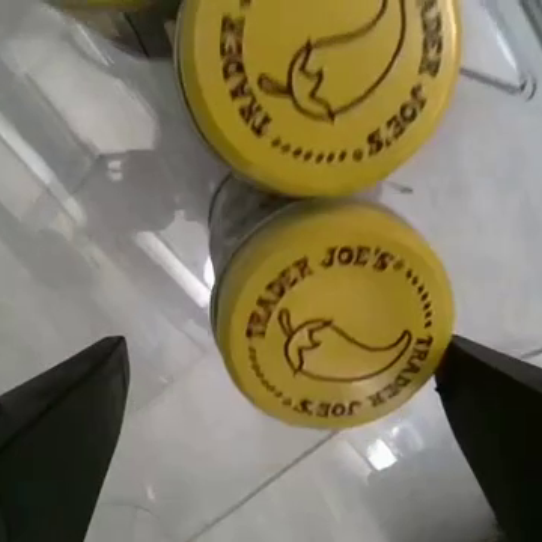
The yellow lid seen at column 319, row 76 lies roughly 58 millimetres from the fingertips.
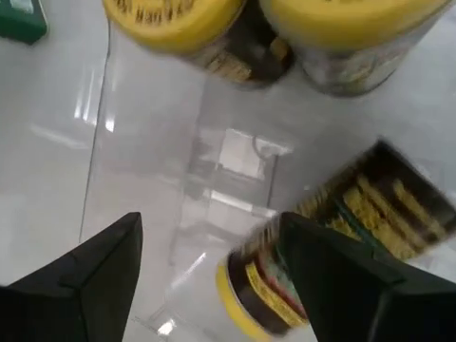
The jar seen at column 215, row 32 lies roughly 63 millimetres from the fingertips.
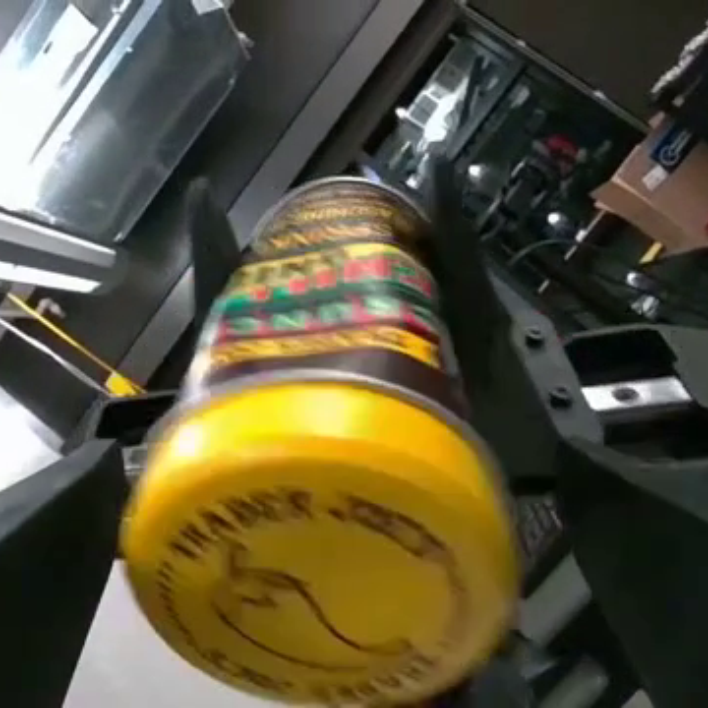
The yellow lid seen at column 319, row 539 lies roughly 32 millimetres from the fingertips.
